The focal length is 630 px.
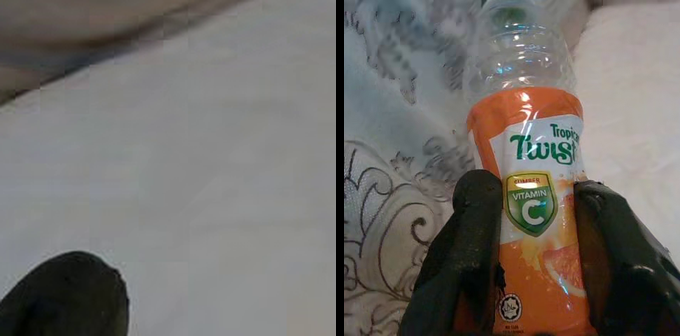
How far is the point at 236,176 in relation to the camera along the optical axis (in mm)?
348

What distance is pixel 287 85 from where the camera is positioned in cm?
41.7

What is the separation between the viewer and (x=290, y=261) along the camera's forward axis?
292mm

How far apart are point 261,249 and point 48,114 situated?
18.4 centimetres

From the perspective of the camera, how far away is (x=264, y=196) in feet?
1.089

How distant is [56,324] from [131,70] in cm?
38.6

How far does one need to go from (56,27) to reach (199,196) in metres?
0.213

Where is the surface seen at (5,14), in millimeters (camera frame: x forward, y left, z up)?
(466, 107, 102)

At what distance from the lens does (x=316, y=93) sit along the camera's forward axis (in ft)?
1.332

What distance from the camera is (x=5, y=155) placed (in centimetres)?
39.4

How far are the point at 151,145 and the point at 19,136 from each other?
0.275 feet

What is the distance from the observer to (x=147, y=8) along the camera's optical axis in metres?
0.521

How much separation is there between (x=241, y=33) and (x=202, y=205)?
0.646 ft

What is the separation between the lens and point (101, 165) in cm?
37.2

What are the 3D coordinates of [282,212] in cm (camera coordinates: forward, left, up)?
(32.0, -5.8, -2.3)

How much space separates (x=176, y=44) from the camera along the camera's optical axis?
48.1cm

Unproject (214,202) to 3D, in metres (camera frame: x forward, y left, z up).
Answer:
(0.333, -0.024, -0.019)

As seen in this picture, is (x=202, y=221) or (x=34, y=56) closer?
(x=202, y=221)

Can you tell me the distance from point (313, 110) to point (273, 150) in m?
0.048
